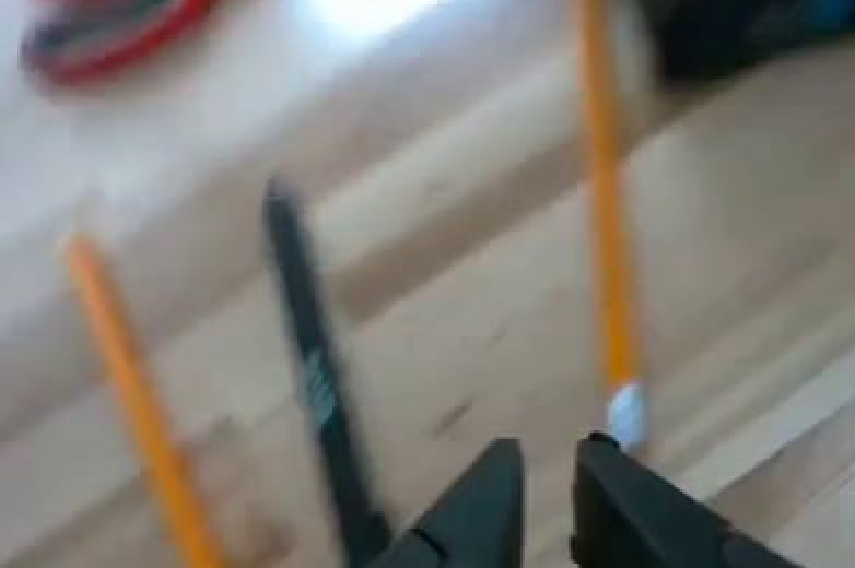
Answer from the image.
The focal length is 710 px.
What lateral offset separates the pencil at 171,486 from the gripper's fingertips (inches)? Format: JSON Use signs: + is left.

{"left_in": 3.8}

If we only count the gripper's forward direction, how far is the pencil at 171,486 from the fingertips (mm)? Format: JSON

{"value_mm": 67}

